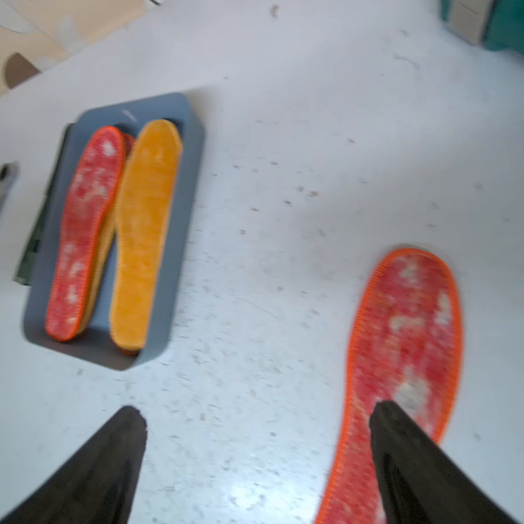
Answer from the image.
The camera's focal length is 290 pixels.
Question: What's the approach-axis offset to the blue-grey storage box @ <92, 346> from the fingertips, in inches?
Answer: roughly 7.6 inches

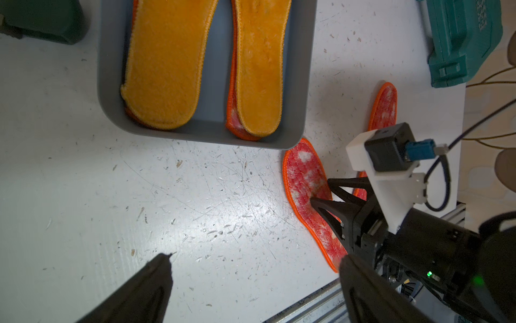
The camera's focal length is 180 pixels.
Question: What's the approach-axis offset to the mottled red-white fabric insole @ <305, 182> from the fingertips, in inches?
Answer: roughly 6.2 inches

